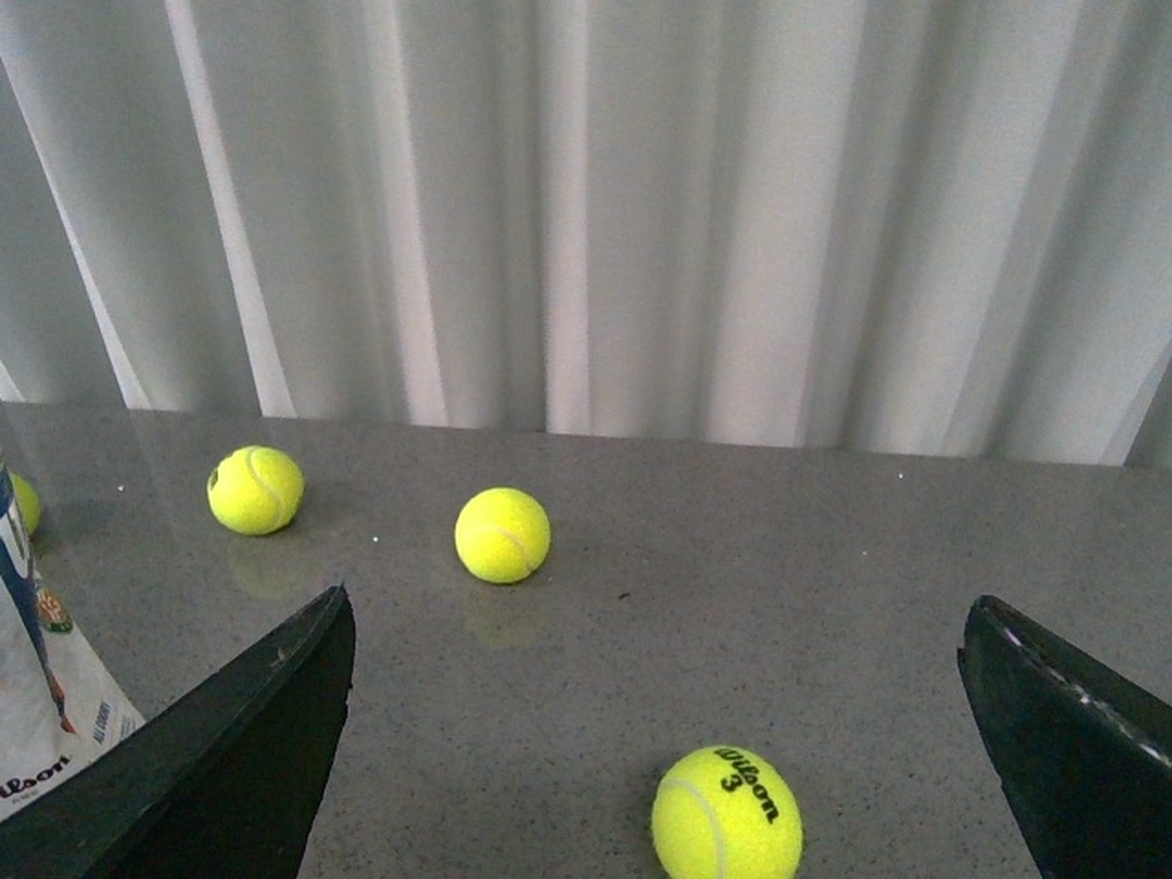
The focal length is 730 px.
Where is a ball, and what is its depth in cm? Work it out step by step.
Position in the image: (726, 819)
Opposite edges: (652, 812), (797, 812)
Span in the image = 797 - 652 = 145 px
Real span ≈ 6.5 cm
Distance = focal length · real span / span in the image = 730 · 6.5 / 145 = 32.7 cm
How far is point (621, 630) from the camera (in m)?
0.490
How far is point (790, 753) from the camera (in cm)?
40.8
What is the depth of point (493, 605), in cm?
50.9
